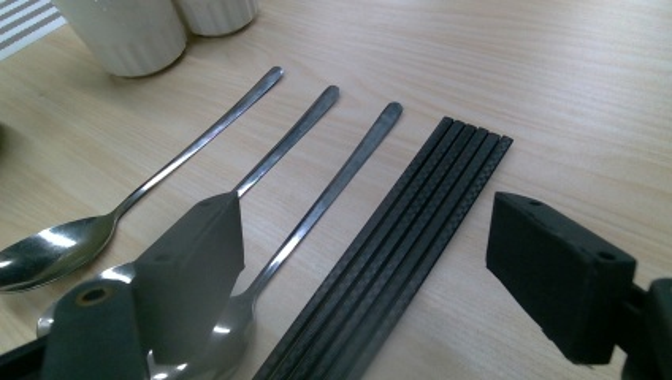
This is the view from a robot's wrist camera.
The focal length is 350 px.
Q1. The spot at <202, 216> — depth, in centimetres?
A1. 8.1 centimetres

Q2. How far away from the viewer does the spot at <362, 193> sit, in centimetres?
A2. 17.2 centimetres

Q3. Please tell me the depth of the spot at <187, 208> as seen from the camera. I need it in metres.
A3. 0.175 metres

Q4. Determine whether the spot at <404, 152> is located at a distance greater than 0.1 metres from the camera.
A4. yes

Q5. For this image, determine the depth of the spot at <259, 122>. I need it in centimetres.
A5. 20.6 centimetres

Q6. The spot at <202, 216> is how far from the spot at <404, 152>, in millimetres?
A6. 127 millimetres

